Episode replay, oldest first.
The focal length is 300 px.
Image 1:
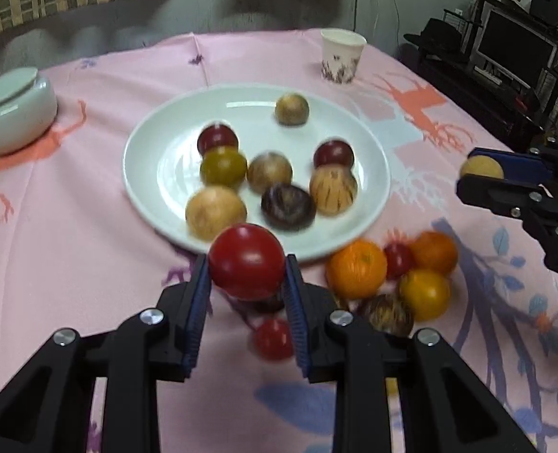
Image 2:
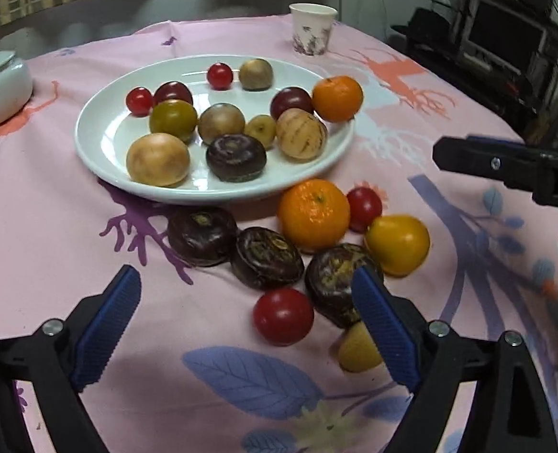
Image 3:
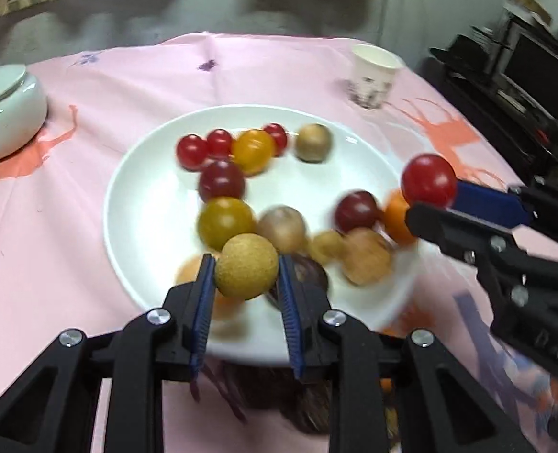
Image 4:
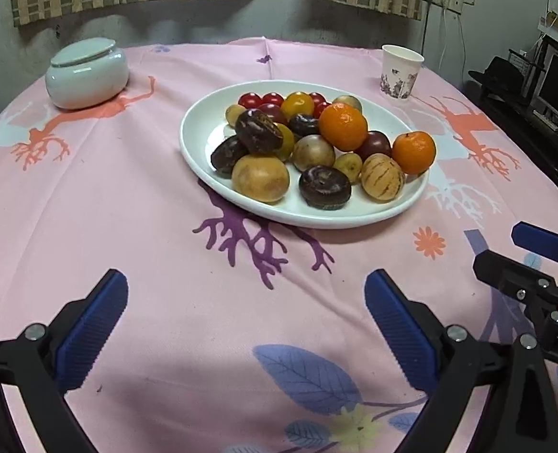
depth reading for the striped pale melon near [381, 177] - 9.2 inches.
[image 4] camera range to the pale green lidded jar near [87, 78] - 12.0 inches.
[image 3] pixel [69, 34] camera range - 23.5 inches.
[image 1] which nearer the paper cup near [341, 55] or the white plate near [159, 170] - The white plate.
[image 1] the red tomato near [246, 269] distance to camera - 4.2 inches.
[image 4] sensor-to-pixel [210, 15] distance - 31.9 inches.
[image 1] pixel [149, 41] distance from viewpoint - 31.0 inches.
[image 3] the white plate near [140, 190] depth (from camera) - 8.8 inches.
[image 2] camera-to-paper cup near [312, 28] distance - 14.0 inches.
